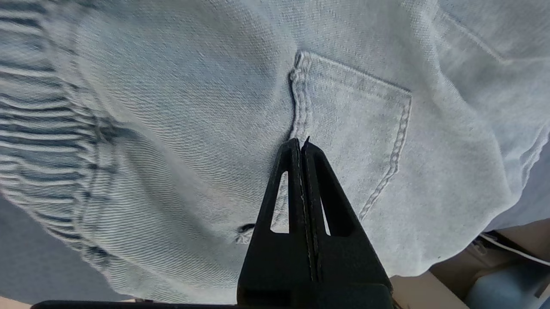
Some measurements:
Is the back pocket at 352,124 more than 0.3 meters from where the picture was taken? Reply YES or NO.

NO

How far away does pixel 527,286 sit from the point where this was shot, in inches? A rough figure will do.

approximately 41 inches

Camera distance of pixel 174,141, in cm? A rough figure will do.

approximately 13 centimeters

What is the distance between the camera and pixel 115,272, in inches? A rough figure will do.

approximately 6 inches

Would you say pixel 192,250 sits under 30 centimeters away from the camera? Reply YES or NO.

YES

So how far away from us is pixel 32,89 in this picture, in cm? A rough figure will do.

approximately 11 centimeters

